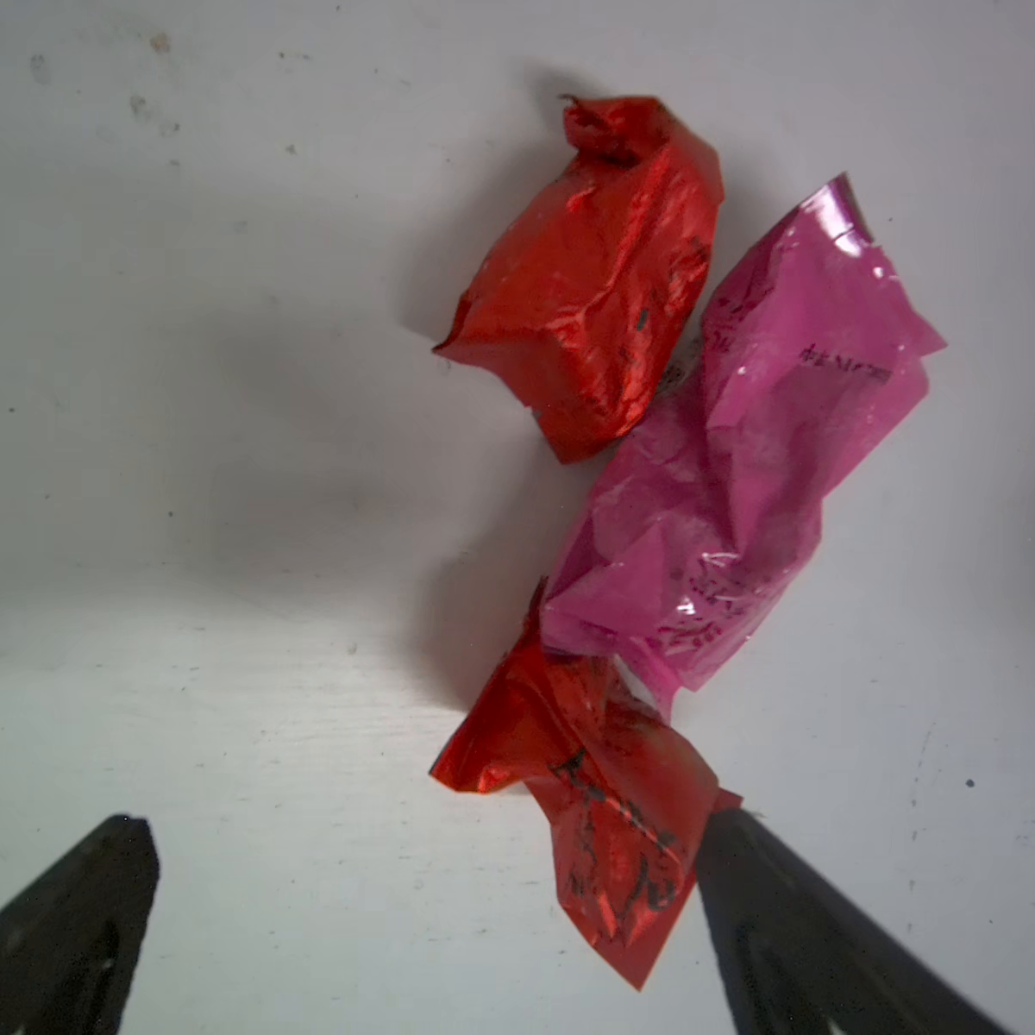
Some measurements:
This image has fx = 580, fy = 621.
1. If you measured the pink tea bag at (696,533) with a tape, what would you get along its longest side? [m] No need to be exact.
0.11 m
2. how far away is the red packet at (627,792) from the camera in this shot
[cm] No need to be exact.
13 cm
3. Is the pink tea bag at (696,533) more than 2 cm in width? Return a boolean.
true
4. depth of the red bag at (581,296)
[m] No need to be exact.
0.13 m
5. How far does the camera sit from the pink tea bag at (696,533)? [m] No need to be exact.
0.13 m
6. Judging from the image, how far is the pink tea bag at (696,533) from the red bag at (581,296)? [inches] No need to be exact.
2 in
